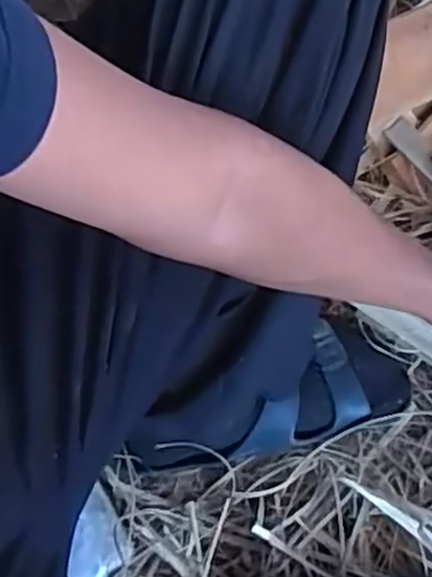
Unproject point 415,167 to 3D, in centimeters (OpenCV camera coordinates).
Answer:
(18.0, -10.9, 61.8)

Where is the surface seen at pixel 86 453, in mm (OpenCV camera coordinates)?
(-70, 91, 426)

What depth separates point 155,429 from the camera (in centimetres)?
56.1

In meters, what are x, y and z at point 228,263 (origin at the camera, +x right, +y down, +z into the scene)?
(0.008, -0.014, 0.371)

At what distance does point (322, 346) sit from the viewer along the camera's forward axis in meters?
0.61

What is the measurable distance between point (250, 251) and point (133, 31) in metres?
0.13

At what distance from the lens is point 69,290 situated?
14.93 inches

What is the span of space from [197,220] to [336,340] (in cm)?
30.8

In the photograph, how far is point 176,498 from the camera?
62.7 cm

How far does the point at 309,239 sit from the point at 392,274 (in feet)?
0.25

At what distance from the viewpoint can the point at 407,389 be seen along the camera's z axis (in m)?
0.63

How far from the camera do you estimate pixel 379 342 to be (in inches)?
25.27

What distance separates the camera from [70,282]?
14.85 inches

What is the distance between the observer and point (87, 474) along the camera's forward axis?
0.43m

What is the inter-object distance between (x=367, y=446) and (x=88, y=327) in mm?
322

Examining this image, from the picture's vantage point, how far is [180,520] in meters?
0.60
